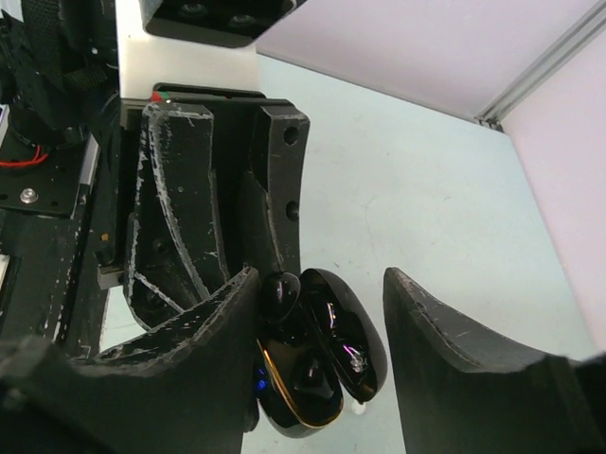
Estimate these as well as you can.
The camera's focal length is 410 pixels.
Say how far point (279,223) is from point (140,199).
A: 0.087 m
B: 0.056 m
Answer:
B
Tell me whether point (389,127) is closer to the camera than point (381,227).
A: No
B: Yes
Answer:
A
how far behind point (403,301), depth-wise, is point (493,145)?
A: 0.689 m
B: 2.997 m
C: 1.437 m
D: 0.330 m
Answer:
A
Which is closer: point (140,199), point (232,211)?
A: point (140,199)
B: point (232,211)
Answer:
A
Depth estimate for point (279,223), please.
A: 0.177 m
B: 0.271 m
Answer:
A
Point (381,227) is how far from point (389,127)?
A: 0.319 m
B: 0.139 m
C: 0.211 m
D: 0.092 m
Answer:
C
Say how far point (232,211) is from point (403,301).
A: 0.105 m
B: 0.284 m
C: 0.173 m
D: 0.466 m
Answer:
A
